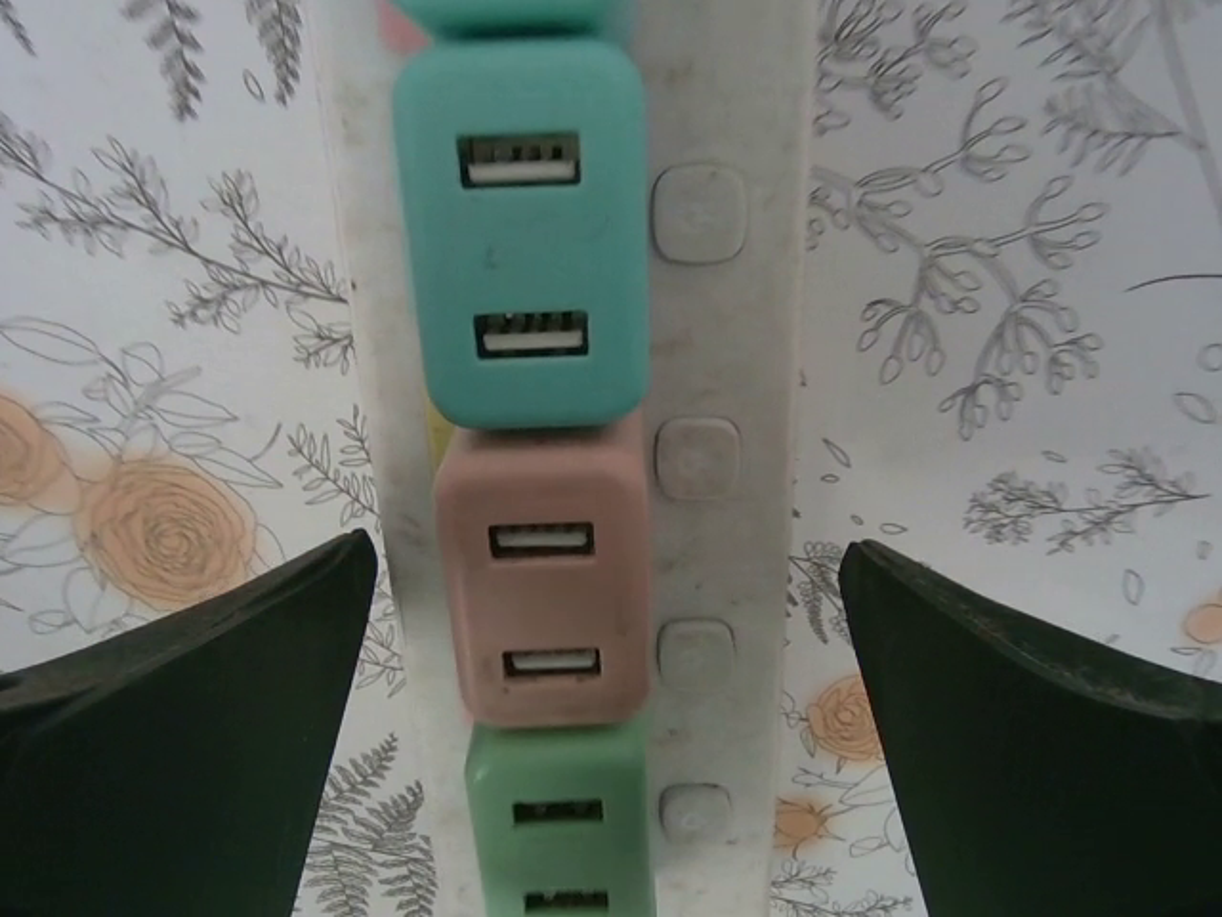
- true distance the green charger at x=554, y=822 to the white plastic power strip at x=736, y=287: 3.4 inches
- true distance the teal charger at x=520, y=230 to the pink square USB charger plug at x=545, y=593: 1.7 inches
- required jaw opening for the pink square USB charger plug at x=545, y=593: 1.0 inches
